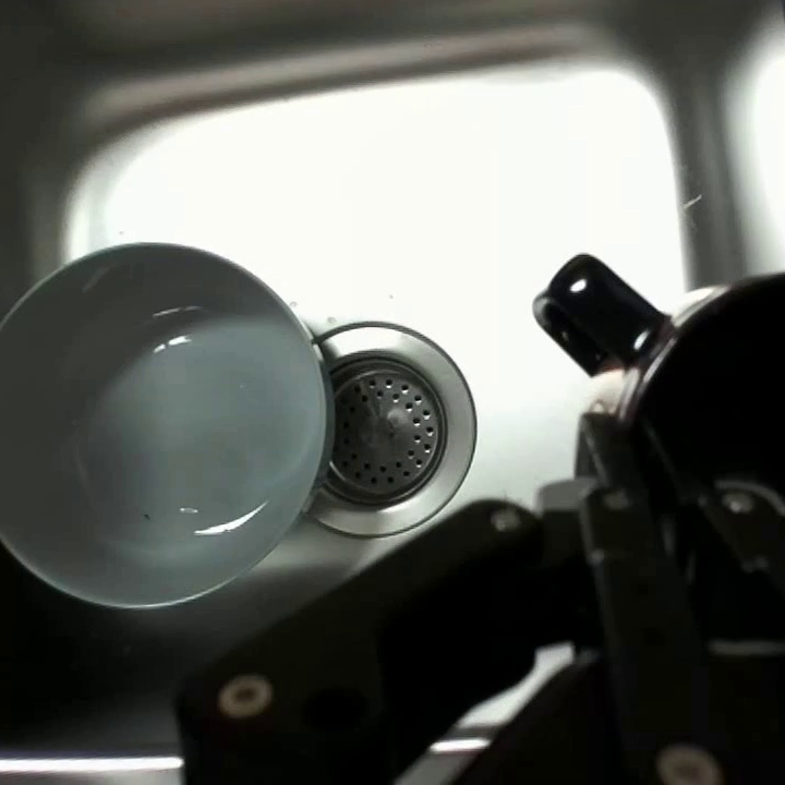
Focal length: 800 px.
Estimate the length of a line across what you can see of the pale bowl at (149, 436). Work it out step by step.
Actual span ≈ 18.0 cm
Edges: (39, 576), (252, 275)
Apparent span = sqrt((252 - 39)^2 + (576 - 275)^2) = 369 px
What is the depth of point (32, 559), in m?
0.392
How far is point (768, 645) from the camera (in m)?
0.099
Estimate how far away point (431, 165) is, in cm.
45.0
